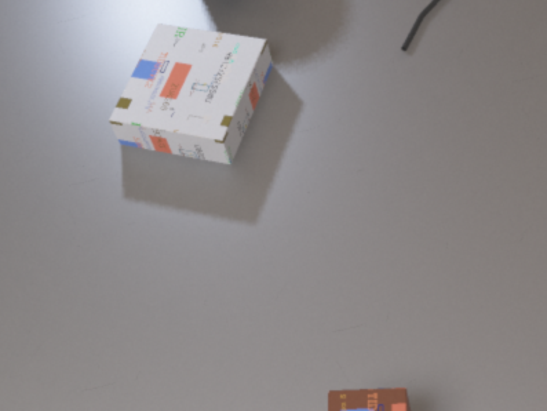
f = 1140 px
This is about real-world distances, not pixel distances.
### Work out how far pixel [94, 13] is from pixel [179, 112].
~18.6cm

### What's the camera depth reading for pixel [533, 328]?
~80.9cm

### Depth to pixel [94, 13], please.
~105.9cm

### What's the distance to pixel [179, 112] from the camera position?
~93.1cm

